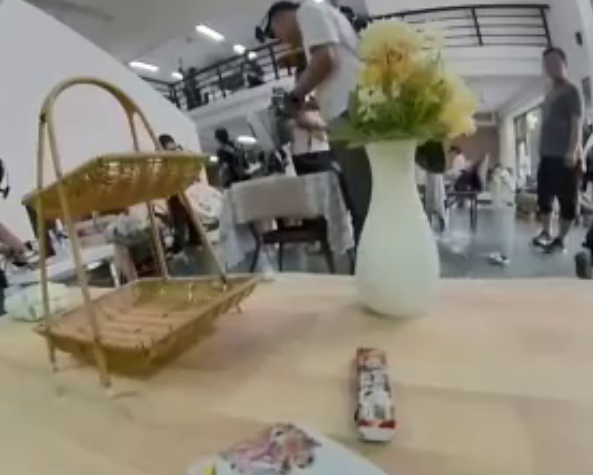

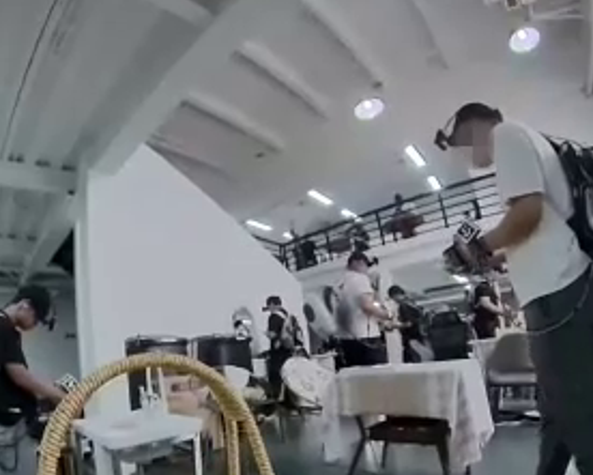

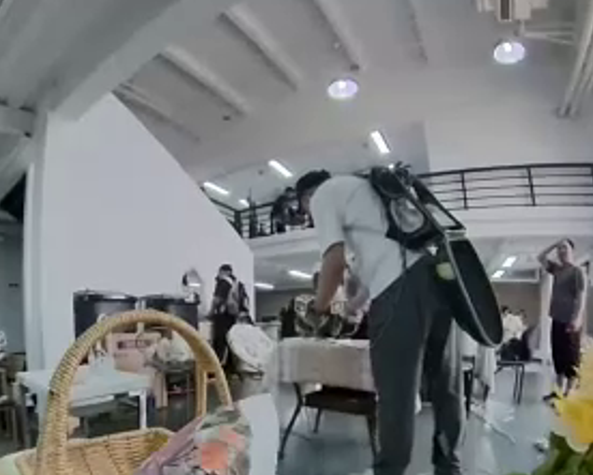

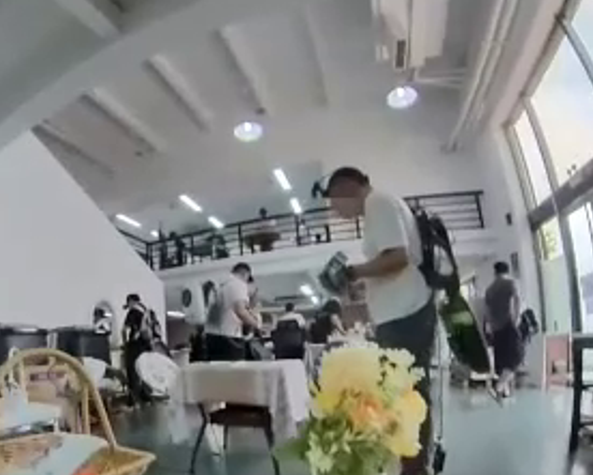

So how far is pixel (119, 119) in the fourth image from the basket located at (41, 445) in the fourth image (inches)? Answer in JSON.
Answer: {"answer_in": 272.6}
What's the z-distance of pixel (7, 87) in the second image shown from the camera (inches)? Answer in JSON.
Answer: {"answer_in": 60.7}
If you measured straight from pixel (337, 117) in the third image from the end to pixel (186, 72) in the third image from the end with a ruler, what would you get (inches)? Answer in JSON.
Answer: {"answer_in": 222.7}
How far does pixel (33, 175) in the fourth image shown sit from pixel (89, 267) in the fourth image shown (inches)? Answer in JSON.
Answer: {"answer_in": 48.9}
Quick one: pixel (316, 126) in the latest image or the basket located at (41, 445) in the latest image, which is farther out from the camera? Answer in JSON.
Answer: {"answer": "pixel (316, 126) in the latest image"}
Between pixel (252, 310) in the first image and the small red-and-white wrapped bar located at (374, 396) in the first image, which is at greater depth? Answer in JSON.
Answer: {"answer": "pixel (252, 310) in the first image"}
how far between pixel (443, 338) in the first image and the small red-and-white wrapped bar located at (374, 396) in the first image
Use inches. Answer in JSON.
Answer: {"answer_in": 6.0}
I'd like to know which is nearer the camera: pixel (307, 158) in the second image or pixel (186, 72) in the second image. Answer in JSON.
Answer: {"answer": "pixel (186, 72) in the second image"}
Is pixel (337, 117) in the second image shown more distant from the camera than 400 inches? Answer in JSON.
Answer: {"answer": false}
